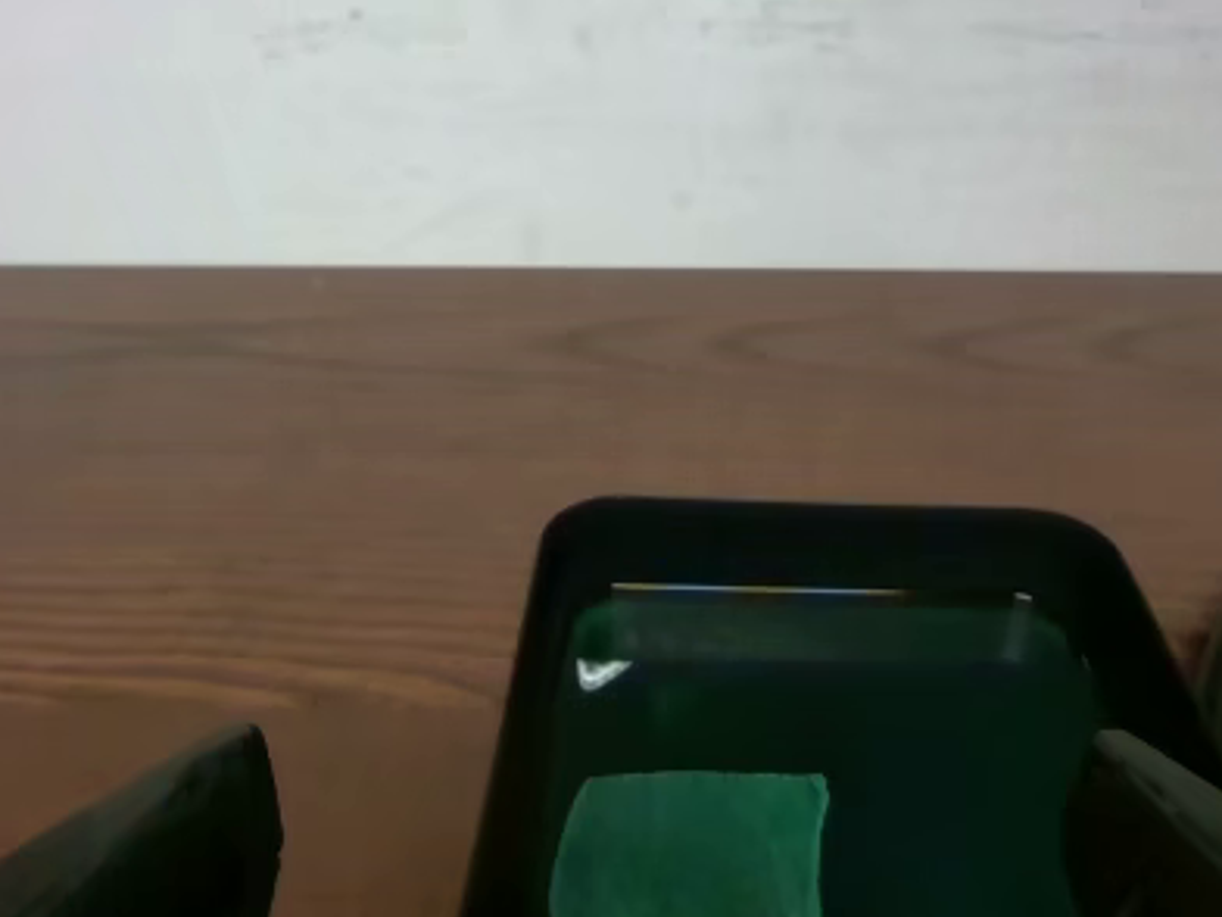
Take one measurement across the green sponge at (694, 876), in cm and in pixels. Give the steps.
Actual span ≈ 6.3 cm
Endpoints: (553, 876), (818, 876)
Apparent span = 818 − 553 = 265 px
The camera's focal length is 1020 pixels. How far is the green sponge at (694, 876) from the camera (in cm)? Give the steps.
Distance = focal length × actual span ÷ apparent span = 1020 × 6.3 ÷ 265 = 24.2 cm
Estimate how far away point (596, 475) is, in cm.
43.1
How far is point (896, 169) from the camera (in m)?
0.581
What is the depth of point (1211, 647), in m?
0.327
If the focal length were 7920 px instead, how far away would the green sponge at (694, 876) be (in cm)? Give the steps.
Distance = focal length × actual span ÷ apparent span = 7920 × 6.3 ÷ 265 = 188.3 cm
